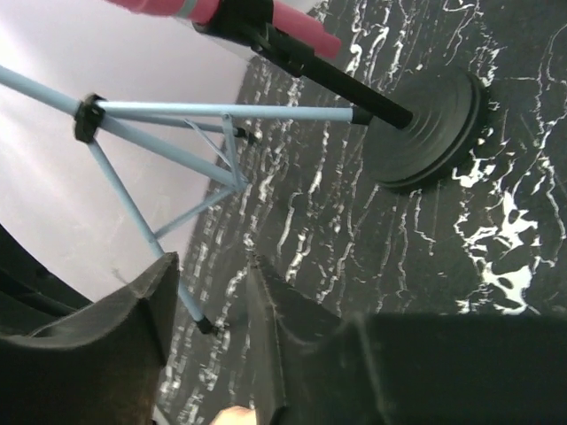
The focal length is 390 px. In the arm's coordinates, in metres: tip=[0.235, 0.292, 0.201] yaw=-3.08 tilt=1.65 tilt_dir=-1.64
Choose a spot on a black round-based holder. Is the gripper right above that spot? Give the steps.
Black round-based holder: pixel (424, 133)
Where the gripper would land: (504, 371)
Error right in the picture ≈ 0.049 m, after correcting for the viewing angle (in raw pixels, the point is left of the landing spot)
Error up in the picture ≈ 0.167 m
Picture right, in the arm's axes = (cos(yaw), sin(yaw)) = (cos(-3.08), sin(-3.08)) = (-0.998, -0.062)
Picture up, in the arm's axes = (-sin(yaw), cos(yaw)) = (0.062, -0.998)
Move = error right × picture right + error up × picture up = 0.049 × (-0.998, -0.062) + 0.167 × (0.062, -0.998) = (-0.039, -0.170) m
Goal = tip + move = (0.235, 0.292) + (-0.039, -0.170) = (0.196, 0.122) m
Length of the move = √((-0.039)² + (-0.170)²) = 0.174 m
Lined up (within 0.02 m)? 0.174 ≥ 0.02, so no
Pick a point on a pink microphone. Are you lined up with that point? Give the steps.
Pink microphone: pixel (298, 19)
Where the gripper would land: (504, 371)
Error right in the picture ≈ 0.058 m, after correcting for the viewing angle (in raw pixels, the point is left of the landing spot)
Error up in the picture ≈ 0.227 m
Picture right, in the arm's axes = (cos(yaw), sin(yaw)) = (cos(-3.08), sin(-3.08)) = (-0.998, -0.062)
Picture up, in the arm's axes = (-sin(yaw), cos(yaw)) = (0.062, -0.998)
Move = error right × picture right + error up × picture up = 0.058 × (-0.998, -0.062) + 0.227 × (0.062, -0.998) = (-0.044, -0.230) m
Goal = tip + move = (0.235, 0.292) + (-0.044, -0.230) = (0.191, 0.062) m
Length of the move = √((-0.044)² + (-0.230)²) = 0.234 m
Lined up (within 0.02 m)? 0.234 ≥ 0.02, so no
